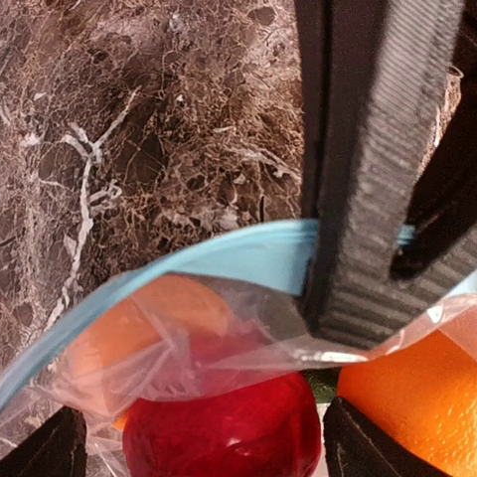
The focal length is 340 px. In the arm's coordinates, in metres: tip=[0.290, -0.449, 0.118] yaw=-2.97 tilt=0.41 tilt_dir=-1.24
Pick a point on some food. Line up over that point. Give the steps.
Food: at (426, 393)
Spot straight below the gripper: (206, 420)
Offset right in the image ≈ 0.056 m
Offset up in the image ≈ 0.016 m
Image right, in the arm's axes = (cos(yaw), sin(yaw)) = (cos(-2.97), sin(-2.97)) = (-0.985, -0.171)
Image up, in the arm's axes = (-sin(yaw), cos(yaw)) = (0.171, -0.985)
Move = offset right · image right + offset up · image up = 0.056 · (-0.985, -0.171) + 0.016 · (0.171, -0.985) = (-0.052, -0.025) m
Target = tip + move = (0.290, -0.449) + (-0.052, -0.025) = (0.238, -0.474) m
Length of the move = √((-0.052)² + (-0.025)²) = 0.058 m
Lined up already (within 0.02 m)? 0.058 ≥ 0.02, so no
